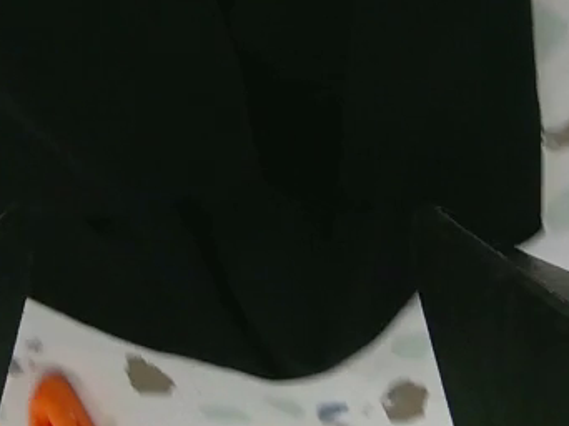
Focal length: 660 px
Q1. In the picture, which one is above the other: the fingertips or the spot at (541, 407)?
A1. the fingertips

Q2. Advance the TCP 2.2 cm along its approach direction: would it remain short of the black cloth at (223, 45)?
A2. yes

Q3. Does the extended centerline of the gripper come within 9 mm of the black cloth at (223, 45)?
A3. no

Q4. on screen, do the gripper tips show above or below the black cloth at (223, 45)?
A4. below

